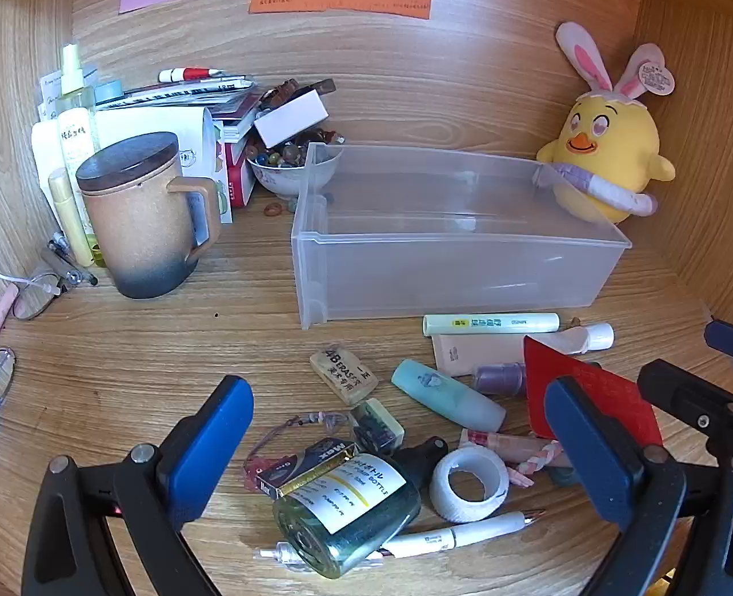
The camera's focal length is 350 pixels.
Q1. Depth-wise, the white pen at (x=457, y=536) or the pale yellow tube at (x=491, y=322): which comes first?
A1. white pen

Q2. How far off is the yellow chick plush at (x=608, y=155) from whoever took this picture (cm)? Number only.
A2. 30.7

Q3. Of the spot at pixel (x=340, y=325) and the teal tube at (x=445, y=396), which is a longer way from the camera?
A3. spot at pixel (x=340, y=325)

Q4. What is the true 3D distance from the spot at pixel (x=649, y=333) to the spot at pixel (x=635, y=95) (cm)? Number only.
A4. 30.8

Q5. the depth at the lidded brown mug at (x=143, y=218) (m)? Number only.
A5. 0.212

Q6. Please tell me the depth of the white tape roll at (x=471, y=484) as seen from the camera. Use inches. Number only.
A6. 6.7

